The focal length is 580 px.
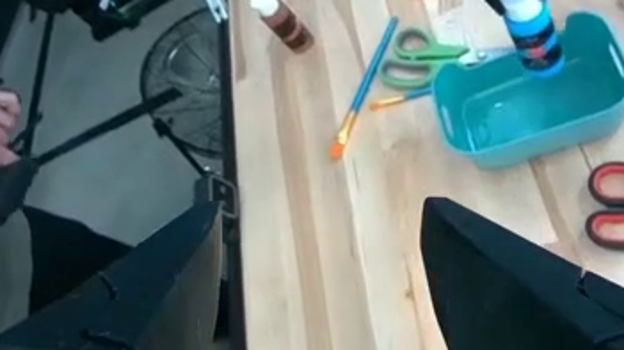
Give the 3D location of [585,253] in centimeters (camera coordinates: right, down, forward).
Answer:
(22.1, 6.2, 48.4)

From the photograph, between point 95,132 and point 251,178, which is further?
point 95,132

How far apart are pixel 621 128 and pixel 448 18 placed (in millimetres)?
220

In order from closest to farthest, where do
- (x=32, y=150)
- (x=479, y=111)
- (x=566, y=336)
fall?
1. (x=566, y=336)
2. (x=479, y=111)
3. (x=32, y=150)

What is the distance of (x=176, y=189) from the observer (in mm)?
1979

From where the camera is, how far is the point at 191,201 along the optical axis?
191.5 centimetres

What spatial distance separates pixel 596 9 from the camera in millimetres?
557

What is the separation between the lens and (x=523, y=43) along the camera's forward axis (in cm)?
46.5

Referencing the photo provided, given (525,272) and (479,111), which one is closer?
(525,272)

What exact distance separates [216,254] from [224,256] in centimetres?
58.1

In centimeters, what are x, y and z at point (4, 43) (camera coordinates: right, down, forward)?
(-168.2, -71.7, 299.9)

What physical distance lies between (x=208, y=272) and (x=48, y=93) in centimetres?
290.9

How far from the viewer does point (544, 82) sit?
553mm

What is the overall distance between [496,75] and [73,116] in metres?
2.297

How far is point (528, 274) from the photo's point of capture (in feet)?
0.253

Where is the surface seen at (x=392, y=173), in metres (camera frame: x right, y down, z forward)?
(0.082, -0.003, 0.602)

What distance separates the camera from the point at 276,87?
2.400ft

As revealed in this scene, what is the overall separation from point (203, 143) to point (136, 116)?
0.668 metres

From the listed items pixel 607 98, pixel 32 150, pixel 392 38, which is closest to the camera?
pixel 607 98

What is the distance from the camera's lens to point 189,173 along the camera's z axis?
1.978 m

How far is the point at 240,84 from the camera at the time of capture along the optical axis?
30.30 inches

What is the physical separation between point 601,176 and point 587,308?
476 millimetres

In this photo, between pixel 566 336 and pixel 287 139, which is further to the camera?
pixel 287 139
